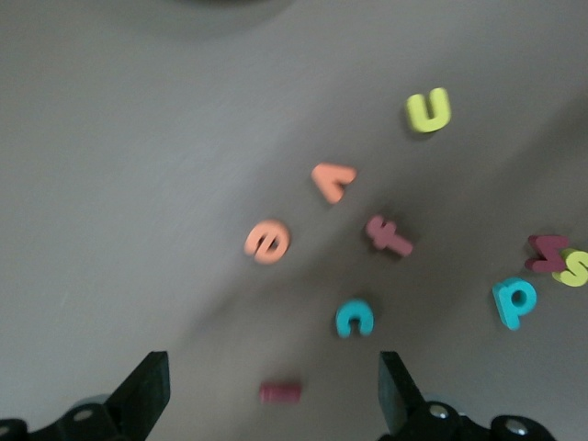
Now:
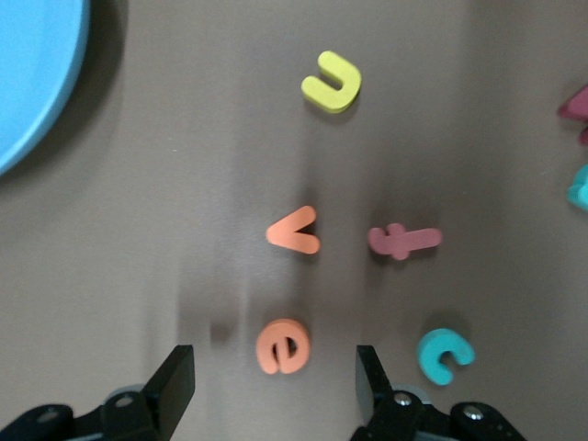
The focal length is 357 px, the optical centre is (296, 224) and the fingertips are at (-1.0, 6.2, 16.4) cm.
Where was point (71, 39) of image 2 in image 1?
out of view
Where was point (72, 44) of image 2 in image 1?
out of view
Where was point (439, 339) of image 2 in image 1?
[358, 306]
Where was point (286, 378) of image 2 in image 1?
[252, 264]
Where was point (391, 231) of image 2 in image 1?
[386, 226]
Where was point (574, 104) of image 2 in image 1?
[540, 239]
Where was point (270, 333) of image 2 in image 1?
[267, 226]
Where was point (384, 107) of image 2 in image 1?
[444, 151]
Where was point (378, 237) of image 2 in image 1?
[376, 224]
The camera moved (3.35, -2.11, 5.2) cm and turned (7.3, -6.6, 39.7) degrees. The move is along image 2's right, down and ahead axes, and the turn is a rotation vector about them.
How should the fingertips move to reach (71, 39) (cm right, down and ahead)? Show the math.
Same point in image 1: out of view, so can't triangulate
Depth by eye ≈ 14.9 cm
Right of the camera = (x - centre x) · depth / focal length = (71 - 296) · 14.9 / 357 = -9.4 cm
Down from the camera = (y - centre y) · depth / focal length = (39 - 224) · 14.9 / 357 = -7.7 cm
From the fingertips = (right, down, depth) - fingertips = (-9.4, -7.7, 14.9) - (-1.0, 6.2, 16.4) = (-8.4, -13.9, -1.5) cm
Would the fingertips close on that exact spot? no
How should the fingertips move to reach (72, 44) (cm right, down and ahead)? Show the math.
Same point in image 1: out of view, so can't triangulate
Depth by eye ≈ 14.9 cm
Right of the camera ≈ -9.5 cm
Down from the camera ≈ -7.6 cm
From the fingertips = (right, down, depth) - fingertips = (-9.5, -7.6, 14.9) - (-1.0, 6.2, 16.4) = (-8.5, -13.8, -1.5) cm
Would the fingertips close on that exact spot? no
